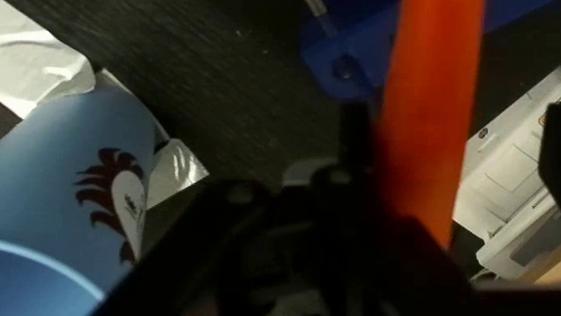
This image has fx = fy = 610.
Relative to the surface at (59, 88), the surface at (524, 127) is further back by 72.9cm.
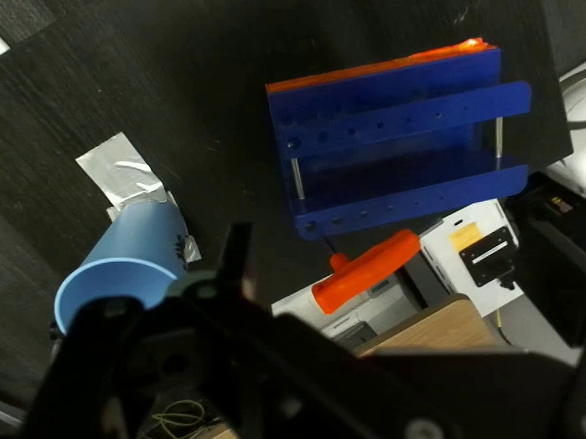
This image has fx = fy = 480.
Relative to the surface at (200, 293), the surface at (389, 58) is further back by 29.4cm.
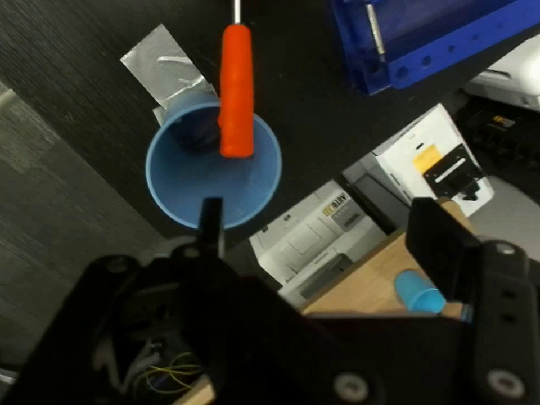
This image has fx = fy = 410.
Relative to the surface at (180, 193), the surface at (75, 103) is further back by 5.1cm.
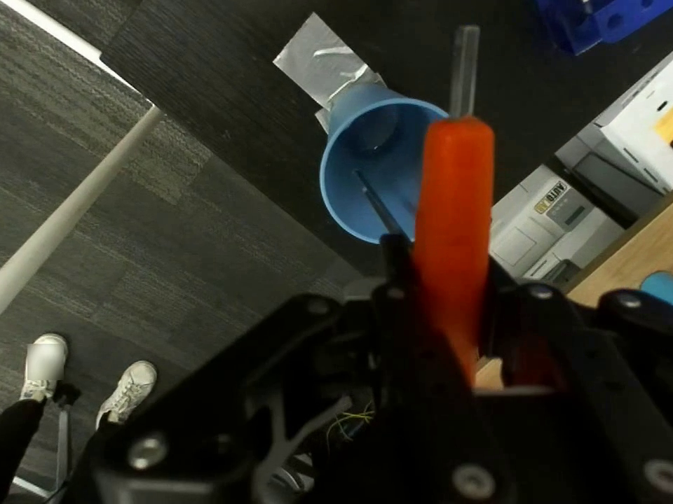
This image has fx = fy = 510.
Relative to the surface at (630, 207), the surface at (125, 374) is further back by 48.5cm.
